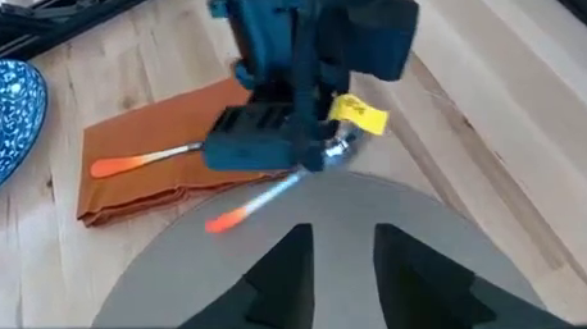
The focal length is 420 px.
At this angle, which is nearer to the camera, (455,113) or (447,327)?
(447,327)

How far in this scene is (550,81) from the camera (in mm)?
355

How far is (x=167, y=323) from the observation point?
1.121 ft

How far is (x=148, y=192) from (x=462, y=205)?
27.6cm

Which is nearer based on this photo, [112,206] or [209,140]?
[209,140]

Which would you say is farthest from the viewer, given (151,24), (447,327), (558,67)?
(151,24)

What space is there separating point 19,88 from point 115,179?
0.674 ft

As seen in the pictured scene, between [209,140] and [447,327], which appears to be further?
[209,140]

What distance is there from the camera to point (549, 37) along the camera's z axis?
376 millimetres

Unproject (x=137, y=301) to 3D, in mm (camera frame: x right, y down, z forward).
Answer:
(-133, 117, 357)

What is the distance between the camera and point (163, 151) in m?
0.410

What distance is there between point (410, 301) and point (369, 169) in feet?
0.938

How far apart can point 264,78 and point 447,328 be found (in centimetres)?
21.6

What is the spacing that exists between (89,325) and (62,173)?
173mm

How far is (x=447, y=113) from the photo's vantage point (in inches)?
14.42

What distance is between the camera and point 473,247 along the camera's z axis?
12.13 inches

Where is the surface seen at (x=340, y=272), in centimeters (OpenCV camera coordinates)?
(3.7, 8.5, 32.6)

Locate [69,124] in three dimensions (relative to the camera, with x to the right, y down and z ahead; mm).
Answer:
(-254, -45, 483)

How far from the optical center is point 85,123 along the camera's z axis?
18.80 inches

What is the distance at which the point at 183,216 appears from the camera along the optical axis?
0.386 m

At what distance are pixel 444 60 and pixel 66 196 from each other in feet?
1.315

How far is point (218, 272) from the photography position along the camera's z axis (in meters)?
0.351

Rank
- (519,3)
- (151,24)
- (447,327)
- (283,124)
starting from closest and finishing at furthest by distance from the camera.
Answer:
(447,327)
(283,124)
(519,3)
(151,24)
